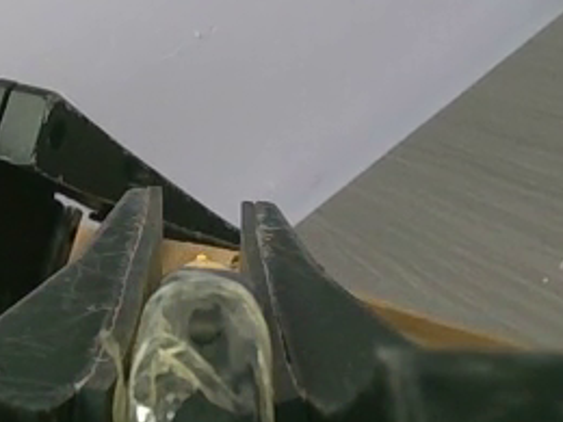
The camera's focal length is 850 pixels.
Query: Say which is more distant from the camera: the spot at (113, 345) or the spot at (548, 46). Use a full sentence.
Result: In this photo, of the spot at (113, 345) and the spot at (548, 46), the more distant one is the spot at (548, 46).
Query: Estimate how far from the lens the spot at (509, 89) is. Use a full sentence.
Result: The camera's distance to the spot at (509, 89) comes out to 76.5 cm.
Query: Is the spot at (544, 297) located more distant from the camera compared to the spot at (35, 195)? Reply YES or NO.
Result: YES
Query: i need the depth for the spot at (215, 241)
Use a full sentence.
Result: Looking through the camera, the spot at (215, 241) is about 25.1 cm away.
Query: What's the range from the camera to the spot at (22, 310)? Use a full sentence.
Result: Seen from the camera, the spot at (22, 310) lies at a depth of 9.4 cm.
